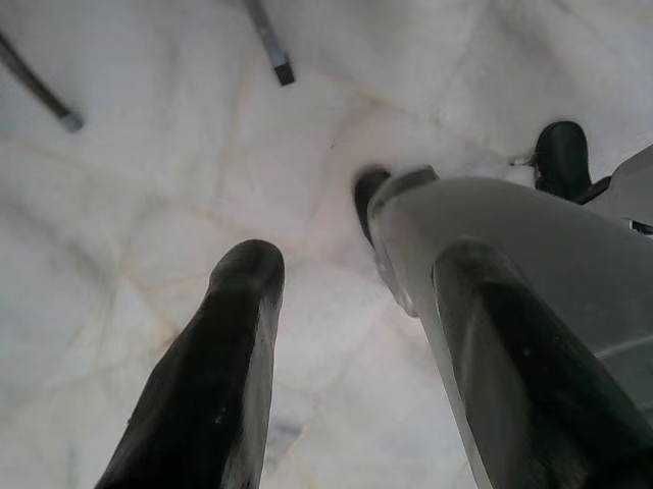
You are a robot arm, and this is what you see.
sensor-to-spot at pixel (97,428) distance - 0.725 metres
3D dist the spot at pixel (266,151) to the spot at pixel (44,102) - 0.287 metres
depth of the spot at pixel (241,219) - 0.598 metres
